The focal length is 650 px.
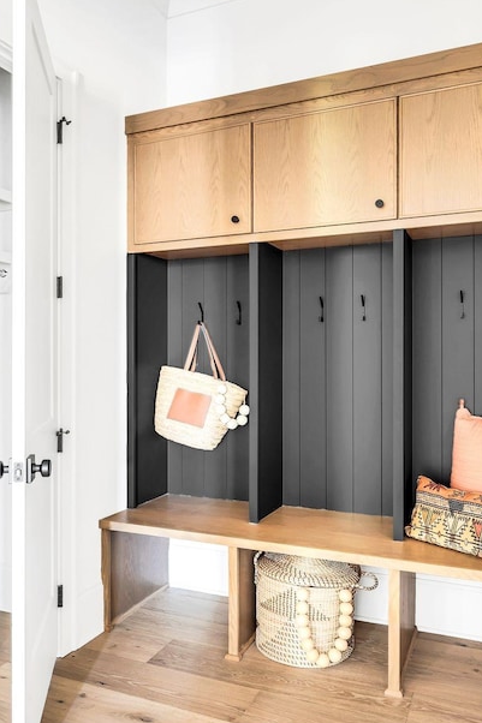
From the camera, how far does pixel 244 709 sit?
2154mm

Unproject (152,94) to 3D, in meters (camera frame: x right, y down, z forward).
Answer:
(-0.42, -1.27, 3.05)

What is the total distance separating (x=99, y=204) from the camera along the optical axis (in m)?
2.69

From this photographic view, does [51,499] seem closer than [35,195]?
No

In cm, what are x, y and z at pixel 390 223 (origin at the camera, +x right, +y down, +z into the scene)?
(55, -50, 238)

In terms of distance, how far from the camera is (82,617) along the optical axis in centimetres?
258

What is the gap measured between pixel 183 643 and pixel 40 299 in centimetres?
151

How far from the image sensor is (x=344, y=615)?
8.00ft

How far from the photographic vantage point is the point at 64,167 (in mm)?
2487

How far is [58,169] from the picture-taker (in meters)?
2.47

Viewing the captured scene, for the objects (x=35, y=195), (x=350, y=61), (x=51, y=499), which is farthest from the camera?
(x=350, y=61)

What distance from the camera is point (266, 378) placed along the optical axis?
2749 millimetres

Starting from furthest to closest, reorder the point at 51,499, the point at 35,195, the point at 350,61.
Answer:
1. the point at 350,61
2. the point at 51,499
3. the point at 35,195

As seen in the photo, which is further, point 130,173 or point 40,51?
point 130,173

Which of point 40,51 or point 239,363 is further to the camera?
point 239,363

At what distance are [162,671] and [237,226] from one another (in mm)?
1736

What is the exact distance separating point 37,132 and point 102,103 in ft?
2.79

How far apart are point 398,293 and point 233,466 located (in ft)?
3.82

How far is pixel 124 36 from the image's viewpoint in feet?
9.29

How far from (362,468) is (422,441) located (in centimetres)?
28

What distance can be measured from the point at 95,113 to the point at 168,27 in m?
0.82

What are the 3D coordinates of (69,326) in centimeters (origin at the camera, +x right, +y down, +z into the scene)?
(-67, -14, 252)

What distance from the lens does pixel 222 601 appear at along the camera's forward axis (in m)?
3.03
